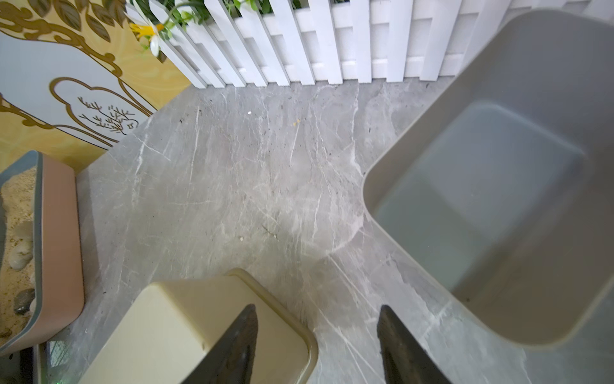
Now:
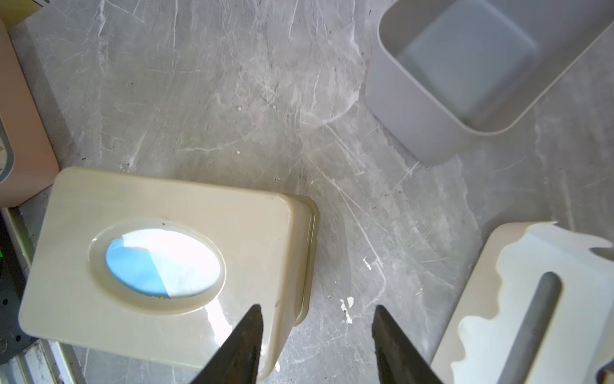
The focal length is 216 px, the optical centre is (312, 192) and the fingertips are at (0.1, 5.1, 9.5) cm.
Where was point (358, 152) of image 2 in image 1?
[366, 291]
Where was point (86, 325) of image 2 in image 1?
out of view
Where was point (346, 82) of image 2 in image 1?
[349, 206]
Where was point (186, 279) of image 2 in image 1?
out of view
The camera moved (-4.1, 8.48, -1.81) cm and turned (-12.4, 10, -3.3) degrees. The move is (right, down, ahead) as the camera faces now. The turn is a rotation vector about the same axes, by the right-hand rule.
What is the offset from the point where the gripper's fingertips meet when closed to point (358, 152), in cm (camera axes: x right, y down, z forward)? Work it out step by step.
Match in image 1: (366, 291)
Lens distortion: small, but non-square pixels can throw off triangulation
Estimated depth ≈ 24.2 cm
Right of the camera ≈ 5.0 cm
Down from the camera ≈ -4.2 cm
Offset = (right, down, depth) - fingertips = (5.0, -4.2, 24.2) - (0.1, 5.1, 9.5) = (4.9, -9.3, 14.7) cm
Between the fingers? no
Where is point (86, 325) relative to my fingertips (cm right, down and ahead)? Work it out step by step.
Match in image 1: out of view, so can't triangulate
Estimated depth ≈ 14.2 cm
Right of the camera ≈ -15.0 cm
Down from the camera ≈ 8.2 cm
Offset = (right, down, depth) - fingertips = (-15.0, 8.2, 14.2) - (0.1, 5.1, 9.5) = (-15.1, 3.1, 4.7) cm
Between the fingers? no
